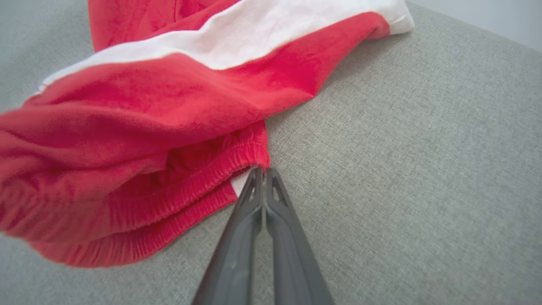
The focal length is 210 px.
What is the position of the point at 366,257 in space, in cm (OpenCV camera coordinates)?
(4.6, 5.0, 9.7)

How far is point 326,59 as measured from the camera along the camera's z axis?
124 mm

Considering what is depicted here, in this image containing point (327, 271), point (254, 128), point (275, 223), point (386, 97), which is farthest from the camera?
point (386, 97)

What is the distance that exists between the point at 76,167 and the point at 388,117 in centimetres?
15.5

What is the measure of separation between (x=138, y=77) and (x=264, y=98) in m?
0.061

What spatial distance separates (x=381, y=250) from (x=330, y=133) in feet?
0.219

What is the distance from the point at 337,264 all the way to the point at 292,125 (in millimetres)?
80

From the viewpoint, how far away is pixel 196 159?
11.0 cm

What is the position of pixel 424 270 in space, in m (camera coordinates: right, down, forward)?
(0.071, 0.054, 0.092)

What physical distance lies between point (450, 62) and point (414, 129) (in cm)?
8.1

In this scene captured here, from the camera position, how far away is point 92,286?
106 millimetres

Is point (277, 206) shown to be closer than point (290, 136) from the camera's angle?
Yes

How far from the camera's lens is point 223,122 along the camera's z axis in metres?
0.094

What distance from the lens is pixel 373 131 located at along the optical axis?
12.5 centimetres

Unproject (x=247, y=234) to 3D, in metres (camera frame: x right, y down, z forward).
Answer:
(-0.007, 0.027, 0.067)

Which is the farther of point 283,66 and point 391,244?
point 283,66

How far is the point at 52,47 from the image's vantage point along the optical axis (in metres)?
0.203

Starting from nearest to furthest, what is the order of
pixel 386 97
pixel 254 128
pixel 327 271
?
pixel 327 271 < pixel 254 128 < pixel 386 97

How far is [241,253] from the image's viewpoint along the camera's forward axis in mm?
61

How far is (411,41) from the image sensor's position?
16.7 cm

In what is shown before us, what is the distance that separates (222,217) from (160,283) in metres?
0.044

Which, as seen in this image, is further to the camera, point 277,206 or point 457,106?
point 457,106

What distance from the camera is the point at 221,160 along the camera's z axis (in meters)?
0.108
